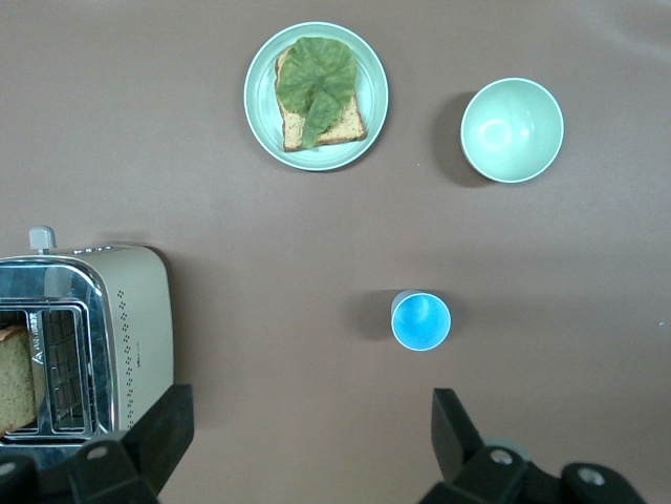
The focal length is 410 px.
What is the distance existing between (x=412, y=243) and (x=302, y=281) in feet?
0.57

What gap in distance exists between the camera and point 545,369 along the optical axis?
62.1 cm

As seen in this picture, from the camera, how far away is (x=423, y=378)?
625mm

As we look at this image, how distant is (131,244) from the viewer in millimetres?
607

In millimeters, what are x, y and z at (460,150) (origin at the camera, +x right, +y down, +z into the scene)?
(178, -154, 591)

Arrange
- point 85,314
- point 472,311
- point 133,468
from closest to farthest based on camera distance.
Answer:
point 133,468 < point 85,314 < point 472,311

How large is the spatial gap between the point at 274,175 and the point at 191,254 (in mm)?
171

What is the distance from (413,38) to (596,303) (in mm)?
477

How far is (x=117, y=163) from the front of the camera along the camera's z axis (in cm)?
59.6

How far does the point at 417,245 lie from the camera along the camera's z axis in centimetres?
60.5

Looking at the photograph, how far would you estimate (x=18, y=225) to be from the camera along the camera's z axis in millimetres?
605

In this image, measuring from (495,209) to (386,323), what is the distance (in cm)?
23.5

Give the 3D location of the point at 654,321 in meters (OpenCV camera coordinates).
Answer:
(0.480, 0.099, 0.612)

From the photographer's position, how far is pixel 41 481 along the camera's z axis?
10.1 centimetres

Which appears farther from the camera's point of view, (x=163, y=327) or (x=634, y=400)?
(x=634, y=400)

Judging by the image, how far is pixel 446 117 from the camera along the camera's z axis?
0.59 meters

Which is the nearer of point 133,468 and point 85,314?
point 133,468

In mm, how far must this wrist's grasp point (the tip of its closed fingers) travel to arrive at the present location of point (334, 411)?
499

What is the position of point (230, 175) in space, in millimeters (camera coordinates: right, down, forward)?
(-160, -118, 597)

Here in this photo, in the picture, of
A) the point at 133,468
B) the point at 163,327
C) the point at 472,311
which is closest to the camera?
the point at 133,468

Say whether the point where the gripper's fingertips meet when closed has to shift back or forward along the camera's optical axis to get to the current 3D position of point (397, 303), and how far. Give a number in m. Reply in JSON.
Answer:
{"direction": "forward", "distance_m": 0.393}

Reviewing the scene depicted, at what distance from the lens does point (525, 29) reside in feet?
1.88

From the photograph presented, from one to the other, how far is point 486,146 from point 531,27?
0.586ft

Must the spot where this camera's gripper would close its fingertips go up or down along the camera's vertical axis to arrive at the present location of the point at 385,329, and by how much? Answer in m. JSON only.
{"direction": "down", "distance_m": 0.048}

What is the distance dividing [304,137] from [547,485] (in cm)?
52.6

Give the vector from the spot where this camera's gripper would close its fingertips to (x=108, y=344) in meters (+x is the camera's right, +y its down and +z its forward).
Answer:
(-0.243, 0.035, 0.280)

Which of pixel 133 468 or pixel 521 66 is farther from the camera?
pixel 521 66
